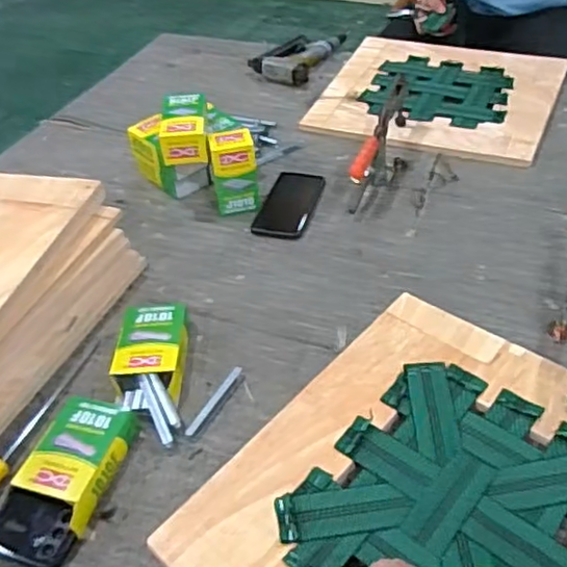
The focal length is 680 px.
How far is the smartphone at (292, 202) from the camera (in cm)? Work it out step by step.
Edge pixels: (305, 173), (273, 238)
Actual size across the view ≈ 11.3 cm
Size in pixels = √((305 − 273)² + (238 − 173)²) = 72 px
Depth = focal length × actual size ÷ size in pixels = 680 × 11.3 ÷ 72 = 106.7 cm
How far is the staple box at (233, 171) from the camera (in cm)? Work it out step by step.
Edge pixels: (227, 130), (240, 213)
Actual size across the view ≈ 12.9 cm
Size in pixels = √((240 − 227)² + (213 − 130)²) = 84 px
Depth = focal length × actual size ÷ size in pixels = 680 × 12.9 ÷ 84 = 104.4 cm
